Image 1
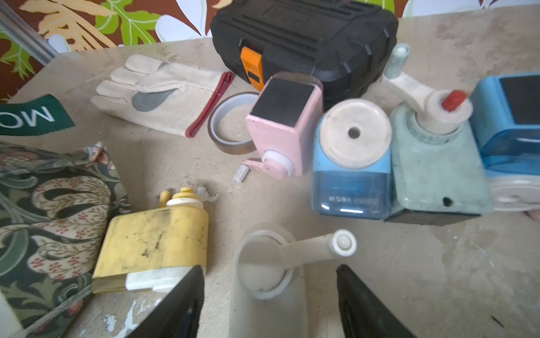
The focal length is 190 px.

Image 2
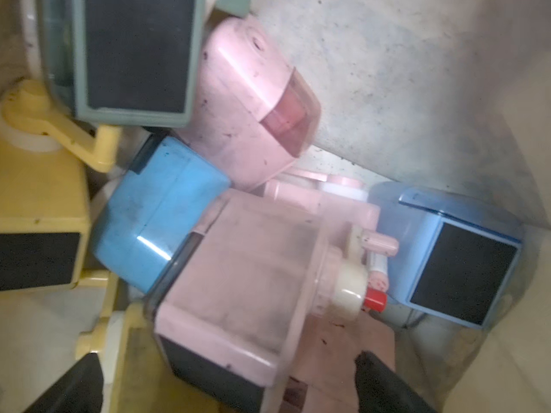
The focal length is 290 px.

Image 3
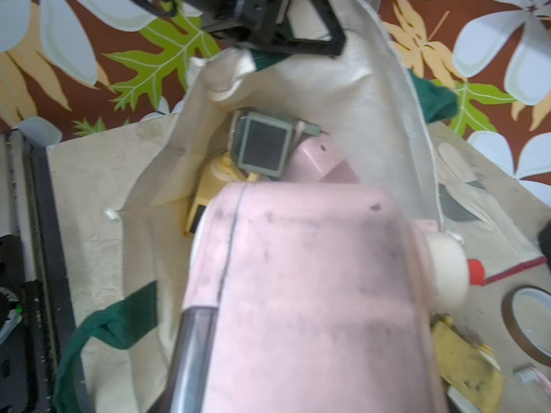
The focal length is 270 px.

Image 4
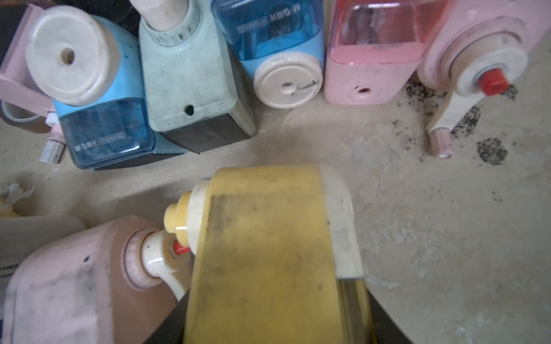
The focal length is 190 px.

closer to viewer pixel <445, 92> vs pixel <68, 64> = pixel <68, 64>
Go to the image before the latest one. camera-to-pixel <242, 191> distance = 3.2 inches
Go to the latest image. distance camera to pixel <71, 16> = 4.0 inches
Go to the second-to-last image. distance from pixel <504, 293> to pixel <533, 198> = 8.8 inches
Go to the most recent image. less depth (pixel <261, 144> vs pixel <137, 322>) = pixel <137, 322>
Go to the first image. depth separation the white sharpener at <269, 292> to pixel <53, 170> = 2.1 inches
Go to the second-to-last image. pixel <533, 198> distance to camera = 18.1 inches
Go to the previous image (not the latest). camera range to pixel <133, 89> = 20.4 inches
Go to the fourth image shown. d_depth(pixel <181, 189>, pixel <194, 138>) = 1.2 inches
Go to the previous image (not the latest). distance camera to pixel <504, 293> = 14.0 inches
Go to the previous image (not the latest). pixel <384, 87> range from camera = 9.3 inches
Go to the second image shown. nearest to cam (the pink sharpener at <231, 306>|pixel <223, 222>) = the pink sharpener at <231, 306>
